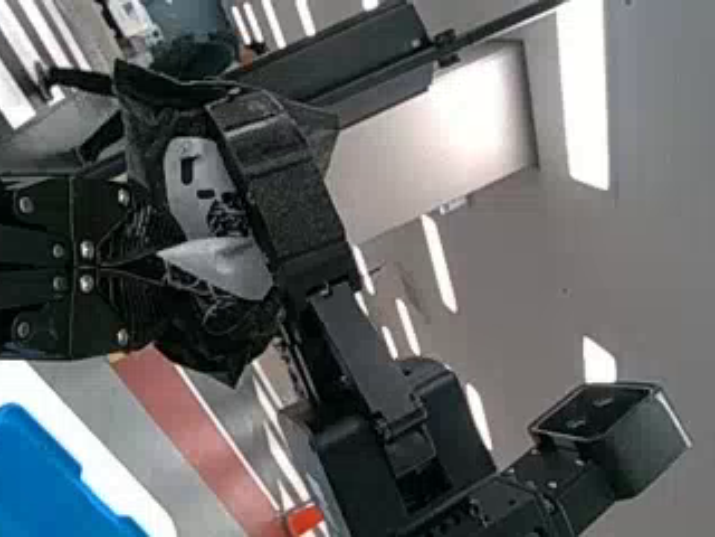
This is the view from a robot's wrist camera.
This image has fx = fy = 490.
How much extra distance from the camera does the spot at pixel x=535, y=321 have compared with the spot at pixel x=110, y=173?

1.63 m.

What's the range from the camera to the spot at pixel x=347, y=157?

2.51 m.

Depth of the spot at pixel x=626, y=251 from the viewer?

2.51 m.

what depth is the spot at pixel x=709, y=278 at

2.10 m.

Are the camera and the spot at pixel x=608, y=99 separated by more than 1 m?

Yep.

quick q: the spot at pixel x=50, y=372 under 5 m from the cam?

Yep.

